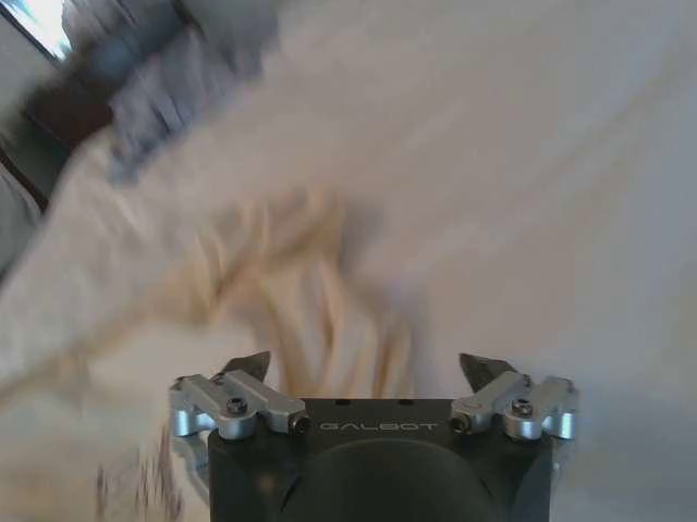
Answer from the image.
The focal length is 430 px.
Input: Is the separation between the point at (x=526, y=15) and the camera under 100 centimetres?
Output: Yep
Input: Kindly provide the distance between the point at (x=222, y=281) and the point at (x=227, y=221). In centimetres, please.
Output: About 10.8 centimetres, straight-line.
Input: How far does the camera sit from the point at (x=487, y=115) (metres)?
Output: Maybe 0.373 metres.
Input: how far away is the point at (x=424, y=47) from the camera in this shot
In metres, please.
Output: Close to 0.533 metres.
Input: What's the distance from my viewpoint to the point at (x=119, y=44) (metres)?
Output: 2.483 metres or so.
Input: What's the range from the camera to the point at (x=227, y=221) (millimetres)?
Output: The point at (x=227, y=221) sits about 532 millimetres away.
